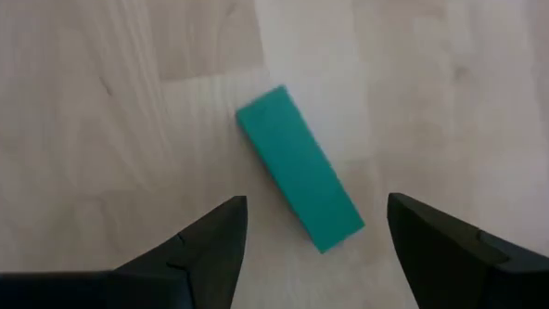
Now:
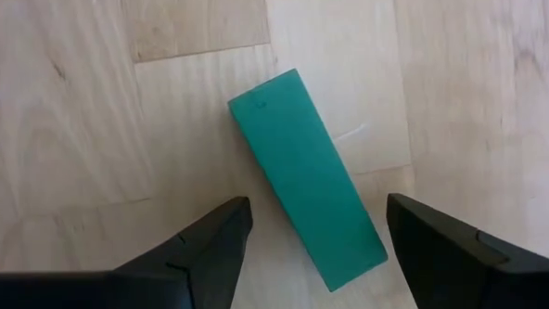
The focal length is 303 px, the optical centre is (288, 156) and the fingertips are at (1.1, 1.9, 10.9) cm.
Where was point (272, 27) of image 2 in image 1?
[265, 54]
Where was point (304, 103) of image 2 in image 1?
[293, 111]
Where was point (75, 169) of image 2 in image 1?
[115, 161]
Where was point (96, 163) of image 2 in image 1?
[132, 157]
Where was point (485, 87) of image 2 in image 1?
[431, 97]
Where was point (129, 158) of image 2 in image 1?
[157, 154]
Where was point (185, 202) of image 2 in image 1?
[201, 189]
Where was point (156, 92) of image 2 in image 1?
[178, 103]
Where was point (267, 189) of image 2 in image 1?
[267, 178]
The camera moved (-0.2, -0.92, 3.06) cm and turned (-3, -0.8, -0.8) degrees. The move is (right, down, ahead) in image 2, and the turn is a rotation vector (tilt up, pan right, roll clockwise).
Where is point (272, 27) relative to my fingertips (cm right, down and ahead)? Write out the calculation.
Same point in image 1: (265, 54)
Lens distortion: small
Corrected for the turn = (265, 54) rotated by (3, 0.8, 0.8) degrees = (270, 36)
Parallax in y = 36 - 27 = 9 px, too small to triangulate
Depth by eye ~ 10.1 cm
Right of the camera = (x - centre x) * depth / focal length = (272 - 288) * 10.1 / 303 = -0.5 cm
Down from the camera = (y - centre y) * depth / focal length = (27 - 156) * 10.1 / 303 = -4.3 cm
From the fingertips = (right, down, depth) - fingertips = (-0.5, -4.3, 10.1) - (1.1, 1.9, 10.9) = (-1.6, -6.2, -0.8) cm
If I closed now, would that point be between the fingertips? no
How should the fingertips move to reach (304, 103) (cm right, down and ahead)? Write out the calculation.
Same point in image 1: (293, 111)
Lens distortion: small
Corrected for the turn = (293, 111) rotated by (3, 0.8, 0.8) degrees = (298, 95)
Parallax in y = 95 - 103 = -8 px, too small to triangulate
Depth by eye ~ 8.9 cm
Right of the camera = (x - centre x) * depth / focal length = (304 - 288) * 8.9 / 303 = 0.5 cm
Down from the camera = (y - centre y) * depth / focal length = (103 - 156) * 8.9 / 303 = -1.6 cm
From the fingertips = (right, down, depth) - fingertips = (0.5, -1.6, 8.9) - (1.1, 1.9, 10.9) = (-0.6, -3.5, -2.0) cm
If I closed now, would that point be between the fingertips? no
